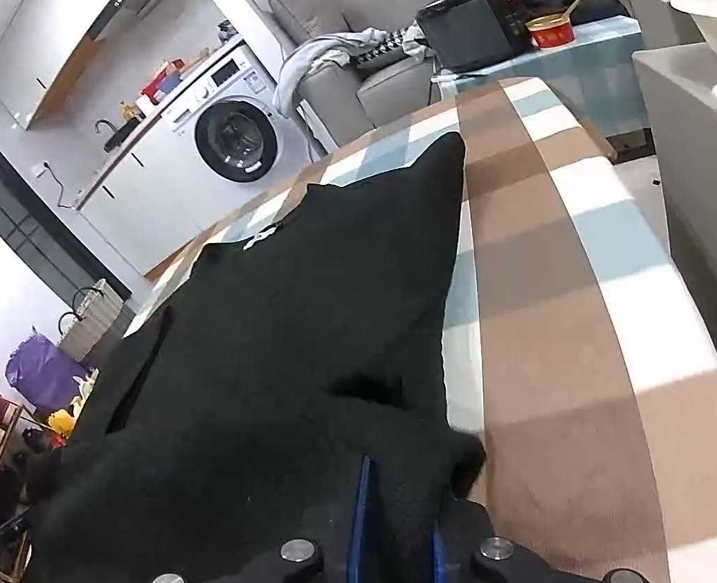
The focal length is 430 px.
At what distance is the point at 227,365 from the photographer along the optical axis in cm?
32.8

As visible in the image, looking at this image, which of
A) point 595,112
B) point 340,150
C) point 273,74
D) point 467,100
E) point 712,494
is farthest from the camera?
point 273,74

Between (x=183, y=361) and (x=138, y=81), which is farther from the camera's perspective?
(x=138, y=81)

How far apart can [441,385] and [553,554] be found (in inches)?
4.14

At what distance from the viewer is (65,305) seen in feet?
7.16

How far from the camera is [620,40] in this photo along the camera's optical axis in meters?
0.84

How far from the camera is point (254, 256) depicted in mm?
494

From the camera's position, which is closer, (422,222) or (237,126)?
(422,222)

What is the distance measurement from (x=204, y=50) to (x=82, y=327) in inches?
73.77

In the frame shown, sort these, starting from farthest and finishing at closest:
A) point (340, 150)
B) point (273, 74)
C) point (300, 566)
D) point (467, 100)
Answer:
point (273, 74)
point (340, 150)
point (467, 100)
point (300, 566)

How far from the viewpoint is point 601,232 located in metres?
0.23

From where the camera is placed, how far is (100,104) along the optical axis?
10.317 ft

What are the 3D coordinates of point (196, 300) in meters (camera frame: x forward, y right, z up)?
(0.503, -0.202, -0.006)

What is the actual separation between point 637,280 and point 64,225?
412.0 centimetres

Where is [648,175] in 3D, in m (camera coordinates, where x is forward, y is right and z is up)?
(0.965, 0.798, 0.366)

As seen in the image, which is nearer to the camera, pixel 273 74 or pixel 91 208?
pixel 273 74

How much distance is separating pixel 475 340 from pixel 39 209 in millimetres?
4053

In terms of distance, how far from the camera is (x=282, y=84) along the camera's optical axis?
76.32 inches

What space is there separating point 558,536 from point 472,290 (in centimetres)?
16.3

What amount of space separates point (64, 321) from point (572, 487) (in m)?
2.67

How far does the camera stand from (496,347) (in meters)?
0.21

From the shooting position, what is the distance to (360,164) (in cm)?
58.3

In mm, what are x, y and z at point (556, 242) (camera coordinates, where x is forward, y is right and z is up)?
(246, 123, 34)
